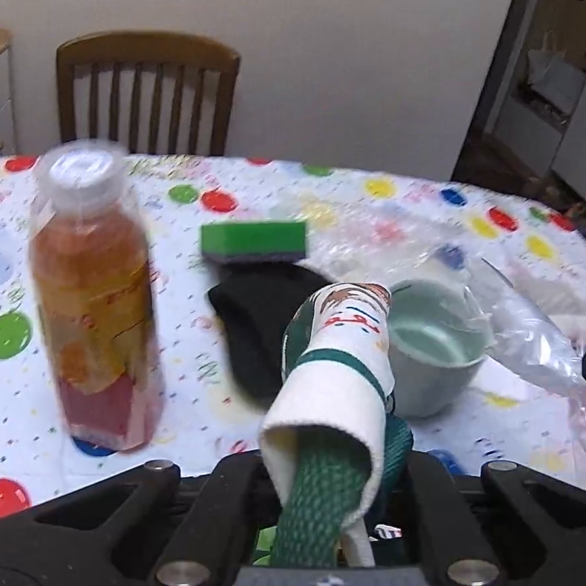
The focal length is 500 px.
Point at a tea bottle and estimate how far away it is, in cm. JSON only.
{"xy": [96, 306], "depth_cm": 21.0}
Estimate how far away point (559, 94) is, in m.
2.466
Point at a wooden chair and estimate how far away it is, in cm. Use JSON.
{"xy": [149, 94], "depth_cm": 105.3}
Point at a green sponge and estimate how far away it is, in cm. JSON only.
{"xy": [254, 243], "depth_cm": 36.1}
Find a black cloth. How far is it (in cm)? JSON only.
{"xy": [261, 319], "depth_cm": 33.5}
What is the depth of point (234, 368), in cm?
33.9
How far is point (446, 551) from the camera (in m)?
0.062
